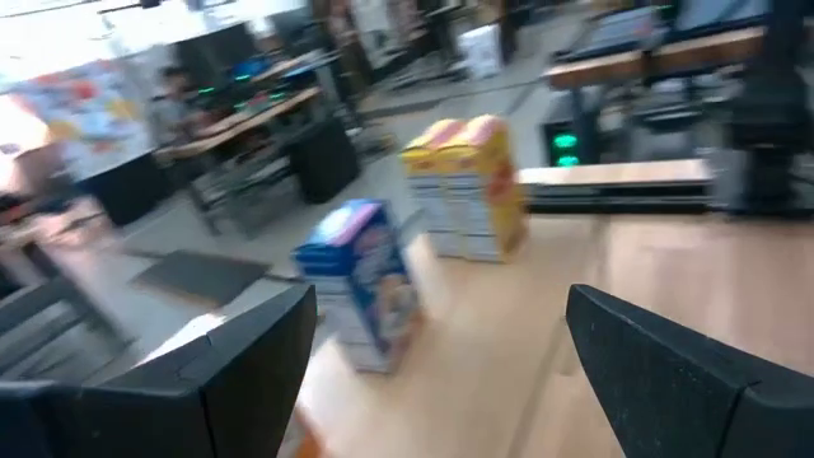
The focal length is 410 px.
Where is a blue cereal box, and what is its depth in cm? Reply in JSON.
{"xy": [349, 260], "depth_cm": 27.7}
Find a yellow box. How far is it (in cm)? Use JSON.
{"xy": [476, 160], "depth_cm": 35.1}
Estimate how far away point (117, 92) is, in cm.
409.8
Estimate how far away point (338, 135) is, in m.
3.663
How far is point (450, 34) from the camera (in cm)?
572.7
